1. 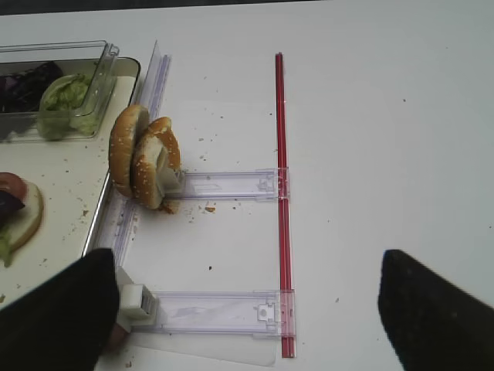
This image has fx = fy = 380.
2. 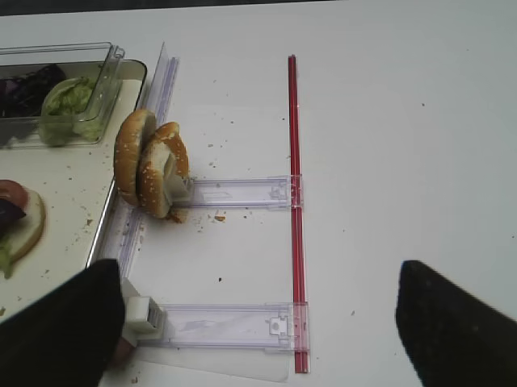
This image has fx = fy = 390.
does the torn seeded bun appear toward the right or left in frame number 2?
Left

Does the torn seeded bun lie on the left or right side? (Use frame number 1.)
Left

